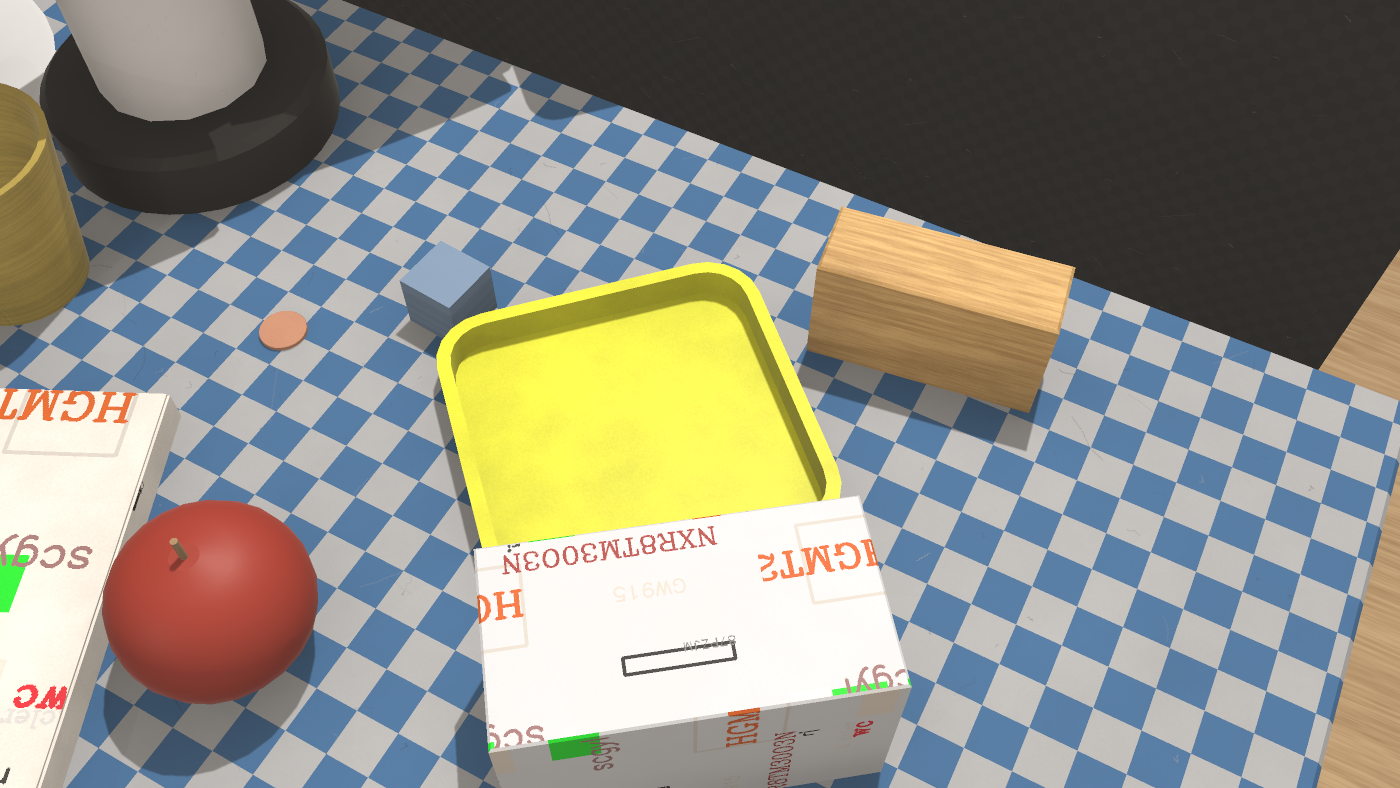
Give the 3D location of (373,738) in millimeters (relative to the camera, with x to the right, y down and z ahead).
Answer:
(-113, 119, 448)

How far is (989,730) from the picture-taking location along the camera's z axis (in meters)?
0.452

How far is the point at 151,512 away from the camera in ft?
1.637

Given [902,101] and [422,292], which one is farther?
[902,101]

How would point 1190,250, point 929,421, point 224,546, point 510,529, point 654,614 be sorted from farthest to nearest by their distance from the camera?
1. point 1190,250
2. point 929,421
3. point 510,529
4. point 224,546
5. point 654,614

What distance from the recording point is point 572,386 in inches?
20.91

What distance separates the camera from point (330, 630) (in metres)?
0.471

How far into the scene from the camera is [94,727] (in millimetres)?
450

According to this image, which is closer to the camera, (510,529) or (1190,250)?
(510,529)

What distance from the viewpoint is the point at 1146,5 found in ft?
2.401

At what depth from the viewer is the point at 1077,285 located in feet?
1.866

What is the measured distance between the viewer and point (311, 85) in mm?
589

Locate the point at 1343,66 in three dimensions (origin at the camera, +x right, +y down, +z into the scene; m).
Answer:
(0.349, -0.177, 0.703)

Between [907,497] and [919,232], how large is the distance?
0.343 feet

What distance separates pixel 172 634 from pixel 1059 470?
329 millimetres

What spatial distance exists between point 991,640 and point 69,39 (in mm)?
491

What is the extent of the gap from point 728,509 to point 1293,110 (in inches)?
17.83
